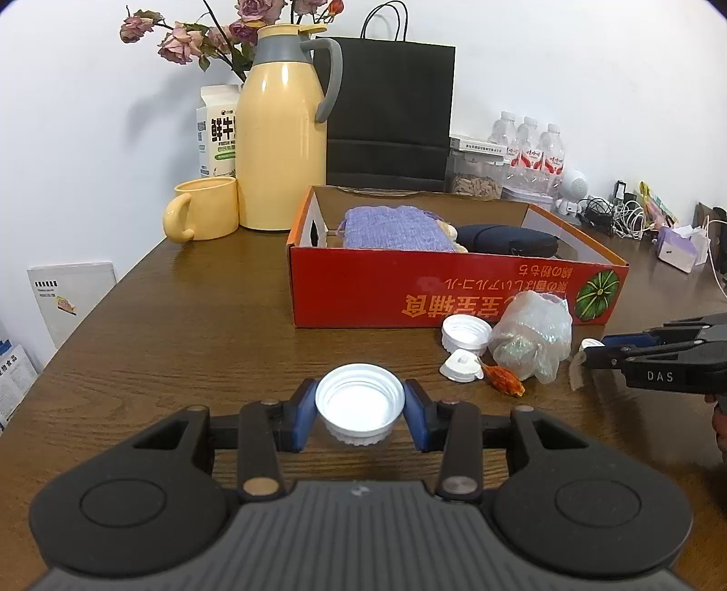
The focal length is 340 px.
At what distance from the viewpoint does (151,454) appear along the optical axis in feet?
0.20

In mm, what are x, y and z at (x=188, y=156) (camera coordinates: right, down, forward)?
(-380, -322, 625)

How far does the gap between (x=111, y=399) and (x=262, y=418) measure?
0.18m

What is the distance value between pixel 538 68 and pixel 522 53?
0.173ft

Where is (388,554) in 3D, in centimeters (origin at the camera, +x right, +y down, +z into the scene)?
(0.4, 3.9, 4.2)

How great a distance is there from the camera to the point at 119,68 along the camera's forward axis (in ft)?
1.60

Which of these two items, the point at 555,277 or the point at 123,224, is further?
the point at 123,224

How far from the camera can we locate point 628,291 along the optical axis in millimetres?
383

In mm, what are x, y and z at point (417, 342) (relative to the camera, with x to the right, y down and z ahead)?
(44, 30, 264)

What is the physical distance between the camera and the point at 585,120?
620 millimetres

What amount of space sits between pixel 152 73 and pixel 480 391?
846mm

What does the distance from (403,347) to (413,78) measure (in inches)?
19.39

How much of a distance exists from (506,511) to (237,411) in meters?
0.18

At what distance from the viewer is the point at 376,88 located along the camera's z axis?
20.00 inches

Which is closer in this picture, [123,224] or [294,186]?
[294,186]

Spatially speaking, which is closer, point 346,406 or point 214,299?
point 346,406

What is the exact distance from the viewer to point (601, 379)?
8.84 inches

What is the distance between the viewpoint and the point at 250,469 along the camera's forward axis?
0.211 feet

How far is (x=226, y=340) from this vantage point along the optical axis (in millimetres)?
253

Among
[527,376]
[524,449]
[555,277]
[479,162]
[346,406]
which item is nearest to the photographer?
[524,449]

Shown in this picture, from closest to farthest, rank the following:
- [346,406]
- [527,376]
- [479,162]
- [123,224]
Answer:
1. [346,406]
2. [527,376]
3. [479,162]
4. [123,224]

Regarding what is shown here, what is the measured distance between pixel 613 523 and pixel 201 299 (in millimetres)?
335

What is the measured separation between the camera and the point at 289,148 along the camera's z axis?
419 mm
